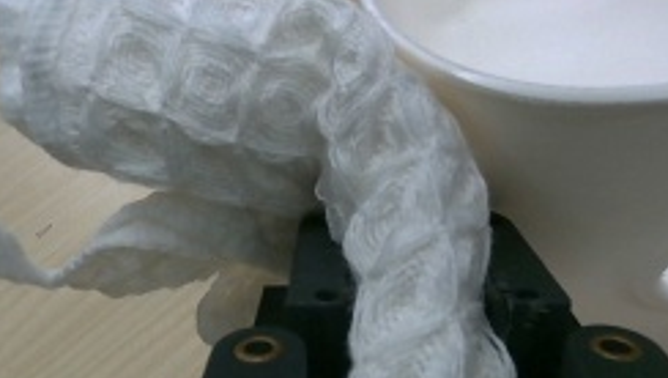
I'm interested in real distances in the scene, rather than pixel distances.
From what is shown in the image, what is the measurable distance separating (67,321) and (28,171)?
4.17 inches

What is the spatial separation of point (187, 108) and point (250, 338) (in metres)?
0.03

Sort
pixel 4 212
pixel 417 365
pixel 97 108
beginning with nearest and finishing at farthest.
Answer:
pixel 417 365, pixel 97 108, pixel 4 212

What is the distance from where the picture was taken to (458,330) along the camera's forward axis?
6.9cm

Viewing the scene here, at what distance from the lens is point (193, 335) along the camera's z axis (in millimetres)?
236

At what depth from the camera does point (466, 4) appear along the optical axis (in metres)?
0.31

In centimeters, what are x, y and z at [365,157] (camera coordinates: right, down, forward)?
(0.4, -0.4, 8.3)

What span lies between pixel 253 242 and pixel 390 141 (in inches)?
1.48

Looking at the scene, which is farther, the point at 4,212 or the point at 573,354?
the point at 4,212

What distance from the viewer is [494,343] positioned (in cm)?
7.3

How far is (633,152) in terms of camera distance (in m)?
0.09

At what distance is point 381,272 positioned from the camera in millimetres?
76

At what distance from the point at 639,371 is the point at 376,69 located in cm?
5.0

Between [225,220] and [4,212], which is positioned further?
[4,212]

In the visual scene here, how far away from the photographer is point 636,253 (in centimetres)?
11.9

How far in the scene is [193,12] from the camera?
90 mm

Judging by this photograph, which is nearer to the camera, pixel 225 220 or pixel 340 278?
pixel 340 278

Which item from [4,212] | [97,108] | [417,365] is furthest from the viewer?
[4,212]

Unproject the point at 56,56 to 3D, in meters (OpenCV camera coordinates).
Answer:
(-0.041, -0.019, 0.089)

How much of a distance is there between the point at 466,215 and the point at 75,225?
25.4 cm

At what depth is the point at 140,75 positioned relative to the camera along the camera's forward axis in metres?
0.09

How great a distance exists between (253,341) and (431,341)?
2.2cm

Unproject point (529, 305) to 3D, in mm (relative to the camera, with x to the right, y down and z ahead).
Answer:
(26, 15, 77)
